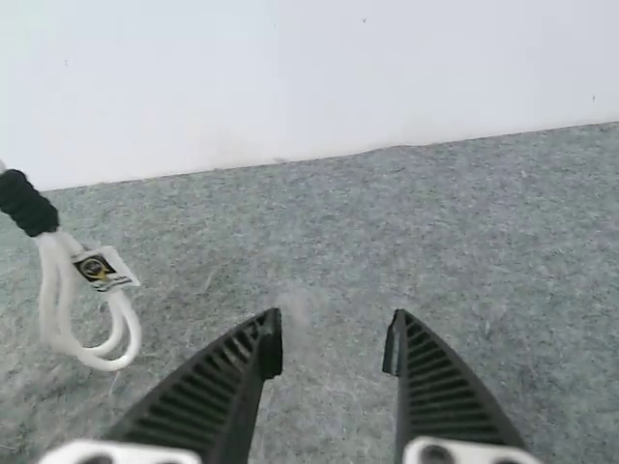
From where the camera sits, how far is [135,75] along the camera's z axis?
38.6 cm

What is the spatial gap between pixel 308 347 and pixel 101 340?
150 mm

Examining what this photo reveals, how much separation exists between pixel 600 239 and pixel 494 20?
185 millimetres

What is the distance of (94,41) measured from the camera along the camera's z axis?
36.5cm

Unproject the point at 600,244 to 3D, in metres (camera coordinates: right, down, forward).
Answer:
(0.196, 0.008, 0.305)

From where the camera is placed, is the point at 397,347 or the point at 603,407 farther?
the point at 603,407

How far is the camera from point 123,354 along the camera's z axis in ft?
0.959

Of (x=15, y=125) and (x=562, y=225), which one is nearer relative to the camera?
(x=562, y=225)

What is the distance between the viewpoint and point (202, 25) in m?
0.355

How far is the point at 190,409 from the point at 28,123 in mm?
435

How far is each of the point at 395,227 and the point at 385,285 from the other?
0.056m

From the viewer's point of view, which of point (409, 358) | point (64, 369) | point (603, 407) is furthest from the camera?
point (64, 369)

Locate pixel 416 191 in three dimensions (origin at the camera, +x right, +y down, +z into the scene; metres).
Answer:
(0.082, -0.034, 0.366)

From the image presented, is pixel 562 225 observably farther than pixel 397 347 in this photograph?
Yes

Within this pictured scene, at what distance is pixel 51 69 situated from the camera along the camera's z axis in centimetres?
38.0

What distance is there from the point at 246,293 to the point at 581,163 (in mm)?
291

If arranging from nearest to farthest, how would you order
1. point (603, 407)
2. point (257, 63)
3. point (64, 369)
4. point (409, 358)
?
point (409, 358) → point (603, 407) → point (64, 369) → point (257, 63)

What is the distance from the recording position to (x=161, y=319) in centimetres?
31.5

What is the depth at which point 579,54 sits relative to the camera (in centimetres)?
36.1

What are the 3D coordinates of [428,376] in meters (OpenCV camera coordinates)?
(0.024, 0.031, 0.095)

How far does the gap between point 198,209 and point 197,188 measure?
2.9cm

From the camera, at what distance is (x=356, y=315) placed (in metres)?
0.294

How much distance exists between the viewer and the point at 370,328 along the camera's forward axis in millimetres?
286
